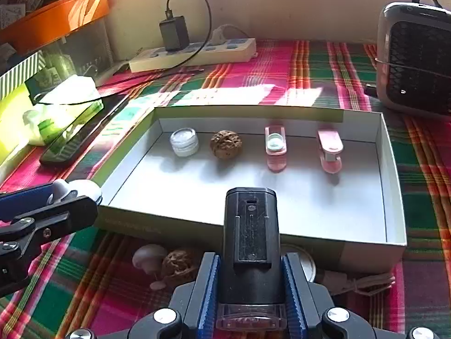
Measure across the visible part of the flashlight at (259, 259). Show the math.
Physical size ≈ 2.3 cm
Edges: (222, 259), (280, 259)
Apparent size = 280 - 222 = 58 px
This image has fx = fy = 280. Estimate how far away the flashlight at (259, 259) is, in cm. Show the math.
Depth = focal length * physical size / apparent size = 280 * 2.3 / 58 = 11.1 cm
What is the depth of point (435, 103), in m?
0.26
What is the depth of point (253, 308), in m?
0.10
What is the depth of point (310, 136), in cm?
27.3
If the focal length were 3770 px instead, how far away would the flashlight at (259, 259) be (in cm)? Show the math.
Depth = focal length * physical size / apparent size = 3770 * 2.3 / 58 = 149.5 cm
